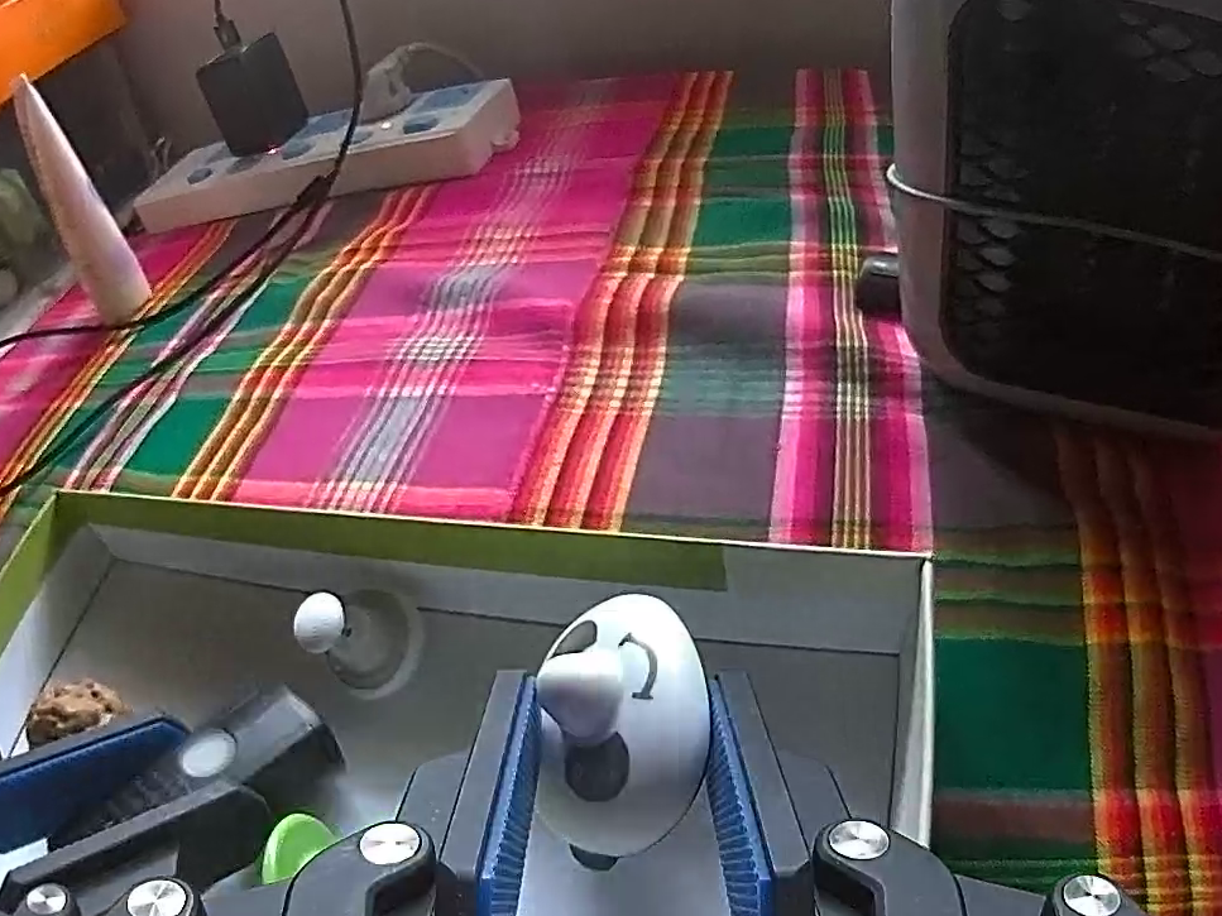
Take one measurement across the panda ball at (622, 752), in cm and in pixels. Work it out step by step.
Real span: about 4.2 cm
Endpoints: (621, 595), (623, 856)
Apparent span = sqrt((623 - 621)^2 + (856 - 595)^2) = 261 px
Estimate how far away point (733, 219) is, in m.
0.281
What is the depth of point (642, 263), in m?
0.268
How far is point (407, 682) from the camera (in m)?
0.171
